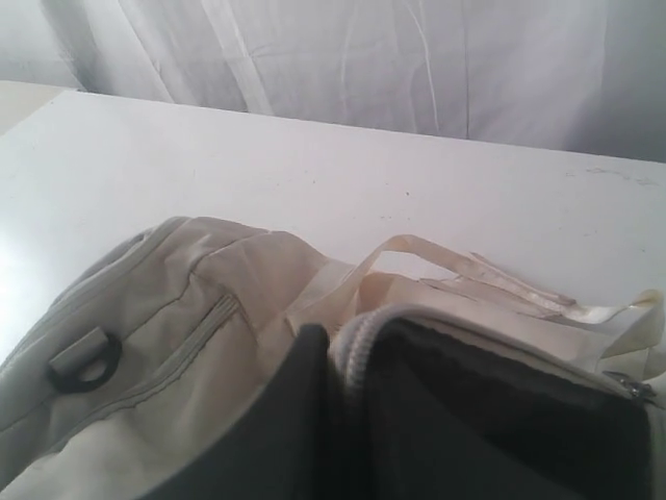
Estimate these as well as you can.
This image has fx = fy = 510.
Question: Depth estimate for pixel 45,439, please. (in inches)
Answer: 14.8

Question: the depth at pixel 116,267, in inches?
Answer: 16.6

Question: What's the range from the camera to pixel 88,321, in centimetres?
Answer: 40.8

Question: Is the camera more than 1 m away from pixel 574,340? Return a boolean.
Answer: false

